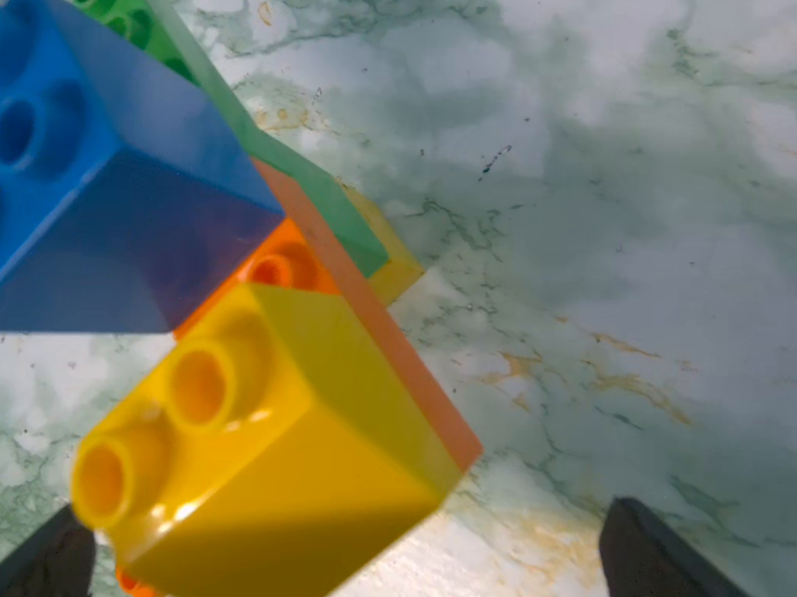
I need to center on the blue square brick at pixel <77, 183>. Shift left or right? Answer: Pretty sure it's left.
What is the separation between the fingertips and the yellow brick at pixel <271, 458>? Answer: Roughly 4.9 centimetres.
